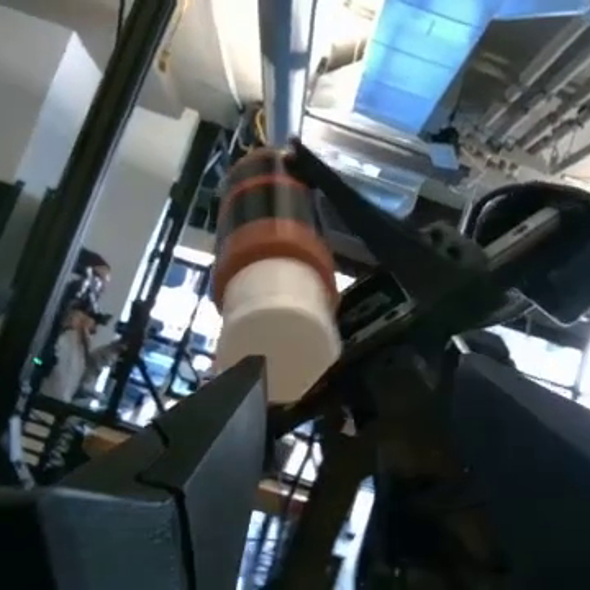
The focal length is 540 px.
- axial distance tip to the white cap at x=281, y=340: 0.7 cm
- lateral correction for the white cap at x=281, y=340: left
